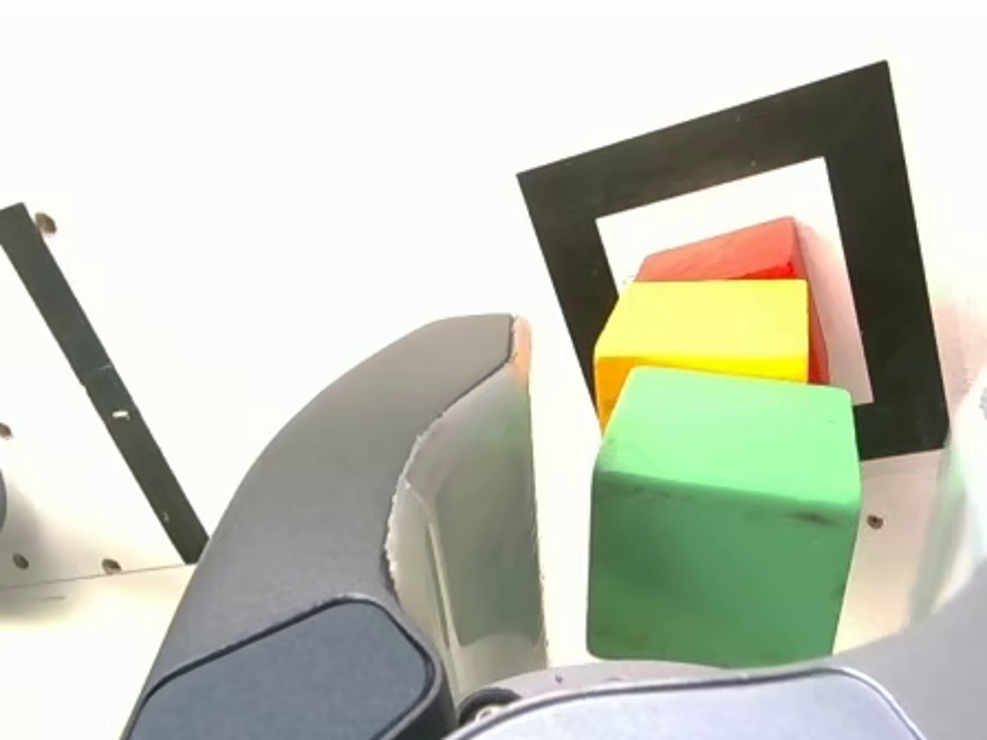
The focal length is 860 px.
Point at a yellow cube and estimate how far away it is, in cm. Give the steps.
Location: (703, 331)
Edges: (593, 359), (809, 312)
Size in the image = sqrt((809 - 593)**2 + (359 - 312)**2) = 221 px
Physical size ~ 4.4 cm
Distance from the camera = focal length * physical size / size in the image = 860 * 4.4 / 221 = 17.1 cm
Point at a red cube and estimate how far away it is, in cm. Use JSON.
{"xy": [728, 256], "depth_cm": 21.2}
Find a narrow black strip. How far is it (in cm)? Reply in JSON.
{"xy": [100, 382], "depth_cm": 31.8}
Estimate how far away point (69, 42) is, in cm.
26.0
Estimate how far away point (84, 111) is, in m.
0.269
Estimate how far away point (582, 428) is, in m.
0.270
